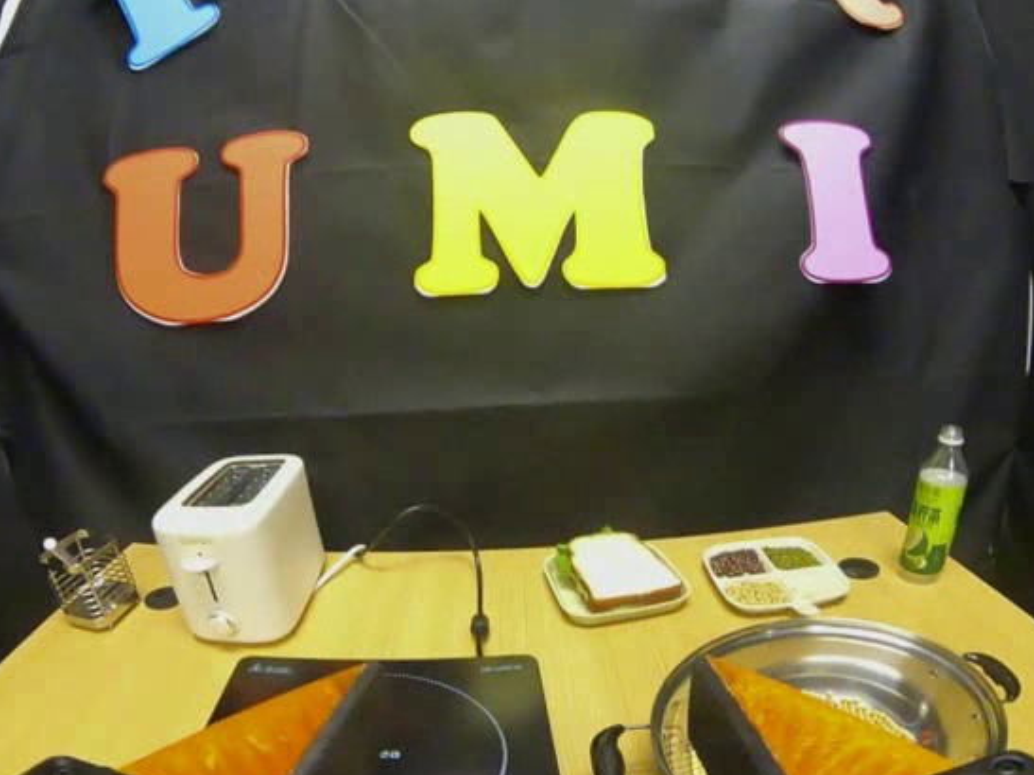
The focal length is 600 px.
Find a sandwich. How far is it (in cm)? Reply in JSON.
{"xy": [613, 569], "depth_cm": 67.1}
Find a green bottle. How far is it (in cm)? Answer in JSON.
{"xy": [942, 479], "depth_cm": 57.4}
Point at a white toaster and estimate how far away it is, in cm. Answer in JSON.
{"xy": [235, 522], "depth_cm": 52.6}
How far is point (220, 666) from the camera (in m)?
0.508
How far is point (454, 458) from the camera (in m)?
0.874
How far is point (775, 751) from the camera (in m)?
0.096
